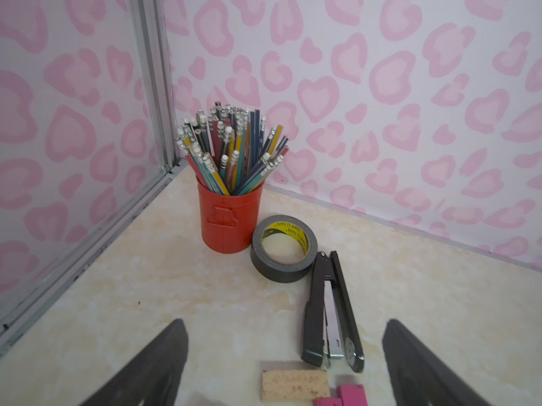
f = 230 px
The distance between the lens and the red cup at [229, 225] is 32.9cm.
The distance from the tape roll at [279, 271] to the wooden block at [295, 385] is 12.4cm.
Between the wooden block at [295, 385] and the tape roll at [279, 271], the nearer to the camera turns out to be the wooden block.
A straight line from point [65, 39] to point [231, 139] would be 24.7cm long.
Seen from the camera, point [242, 307] lies at a depth of 31.5cm.
